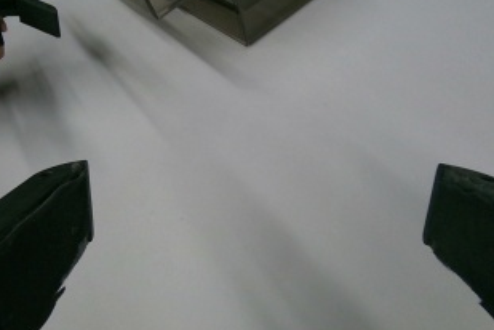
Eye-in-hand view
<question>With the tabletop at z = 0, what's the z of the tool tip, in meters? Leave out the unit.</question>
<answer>0.099</answer>
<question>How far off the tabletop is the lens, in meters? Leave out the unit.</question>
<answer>0.193</answer>
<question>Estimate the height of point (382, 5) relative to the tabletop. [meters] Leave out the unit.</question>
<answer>0.000</answer>
